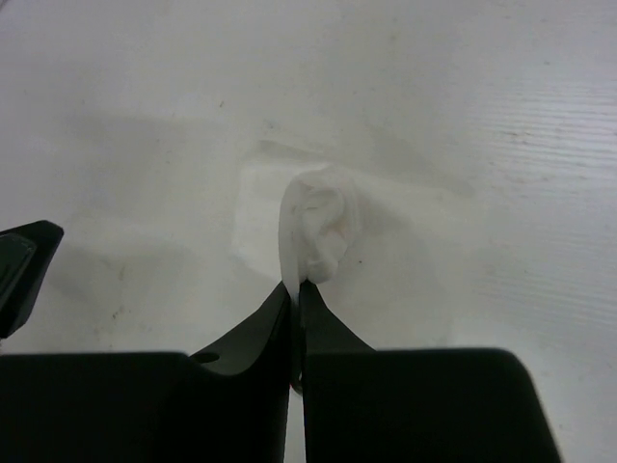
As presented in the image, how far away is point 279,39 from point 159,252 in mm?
219

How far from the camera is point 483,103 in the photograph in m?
0.237

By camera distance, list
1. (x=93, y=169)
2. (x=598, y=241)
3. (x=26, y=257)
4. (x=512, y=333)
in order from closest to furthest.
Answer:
(x=26, y=257) → (x=598, y=241) → (x=512, y=333) → (x=93, y=169)

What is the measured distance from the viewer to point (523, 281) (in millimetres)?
235

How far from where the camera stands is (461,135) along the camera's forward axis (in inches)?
9.60

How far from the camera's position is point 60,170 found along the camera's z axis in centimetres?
42.0

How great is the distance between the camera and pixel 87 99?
1.291 ft

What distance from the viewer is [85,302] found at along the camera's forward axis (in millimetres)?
417

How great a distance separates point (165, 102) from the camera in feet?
1.142

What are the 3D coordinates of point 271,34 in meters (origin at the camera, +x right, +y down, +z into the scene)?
(-0.031, -0.158, 0.297)

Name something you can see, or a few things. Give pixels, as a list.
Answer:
- white fabric (318, 224)

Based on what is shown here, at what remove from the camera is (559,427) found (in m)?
0.232

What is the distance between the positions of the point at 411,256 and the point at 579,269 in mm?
99

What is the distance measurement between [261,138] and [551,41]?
20.4 cm

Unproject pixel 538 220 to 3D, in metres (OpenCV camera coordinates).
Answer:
(0.139, -0.009, 0.229)

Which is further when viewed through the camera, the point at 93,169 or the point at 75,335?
the point at 75,335

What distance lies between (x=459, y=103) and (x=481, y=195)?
0.061 meters

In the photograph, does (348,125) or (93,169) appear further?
(93,169)
